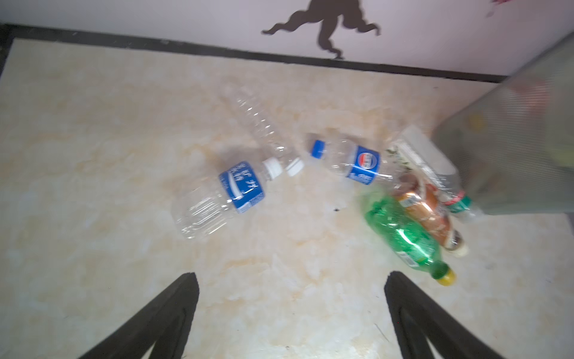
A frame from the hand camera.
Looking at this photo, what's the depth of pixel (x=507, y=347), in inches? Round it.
Roughly 14 inches
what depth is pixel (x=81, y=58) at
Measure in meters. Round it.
Roughly 0.35 meters
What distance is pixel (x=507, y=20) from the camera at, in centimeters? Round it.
Roughly 44 centimeters
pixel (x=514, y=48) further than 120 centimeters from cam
Nope
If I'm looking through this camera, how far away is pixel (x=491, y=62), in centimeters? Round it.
Roughly 55 centimeters
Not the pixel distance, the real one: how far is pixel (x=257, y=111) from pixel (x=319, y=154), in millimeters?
Roughly 141 millimeters
